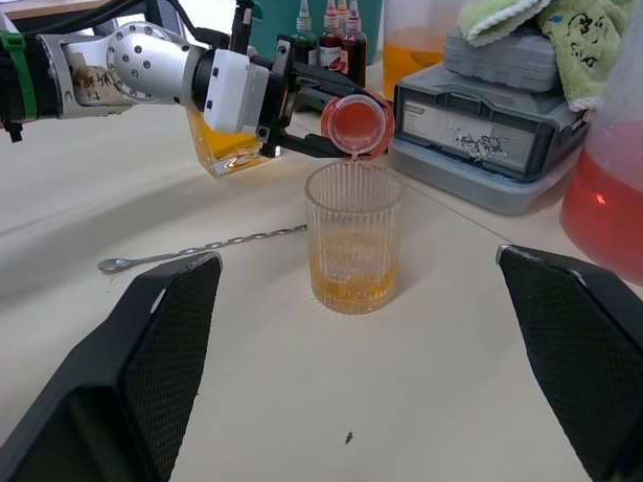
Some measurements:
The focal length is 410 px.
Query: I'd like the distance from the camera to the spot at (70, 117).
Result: 30.0 centimetres
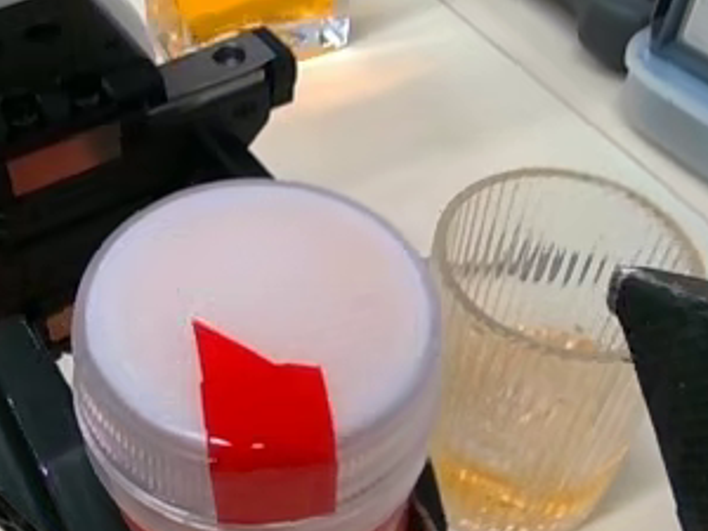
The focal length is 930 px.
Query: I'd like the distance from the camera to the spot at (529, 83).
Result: 46.1 centimetres
